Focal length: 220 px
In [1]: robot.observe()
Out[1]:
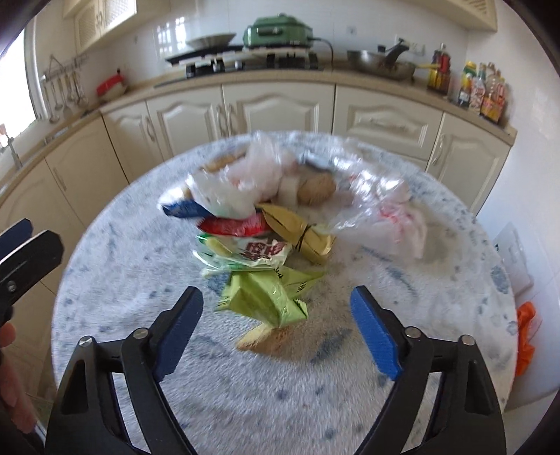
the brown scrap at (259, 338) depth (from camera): 12.3 cm.
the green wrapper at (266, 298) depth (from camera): 12.2 cm.
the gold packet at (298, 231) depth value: 17.4 cm.
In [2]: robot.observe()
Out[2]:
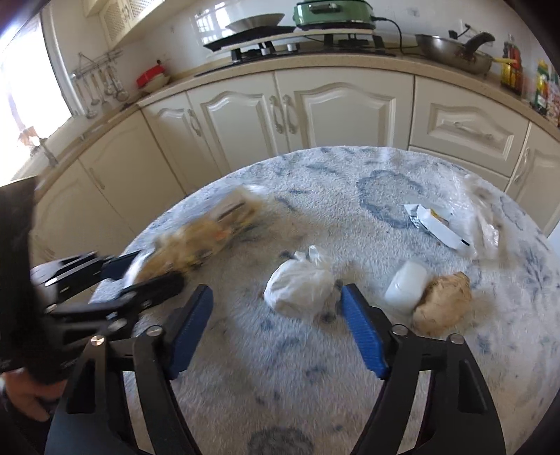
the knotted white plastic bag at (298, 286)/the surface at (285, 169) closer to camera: The knotted white plastic bag at (298, 286).
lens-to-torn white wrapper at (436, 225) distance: 12.5 cm.
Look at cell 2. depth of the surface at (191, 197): 23.9 cm.
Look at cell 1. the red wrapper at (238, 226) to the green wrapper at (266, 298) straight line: 8.0 cm.
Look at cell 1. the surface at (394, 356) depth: 5.9 cm.
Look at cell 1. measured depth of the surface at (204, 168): 24.3 cm.
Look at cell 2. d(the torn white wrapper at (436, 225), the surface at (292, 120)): 62.2 cm.
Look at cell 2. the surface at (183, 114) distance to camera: 79.8 cm.
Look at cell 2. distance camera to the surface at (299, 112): 60.1 cm.
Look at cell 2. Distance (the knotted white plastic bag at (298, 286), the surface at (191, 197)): 18.2 cm.
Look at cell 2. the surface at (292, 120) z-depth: 63.5 cm.
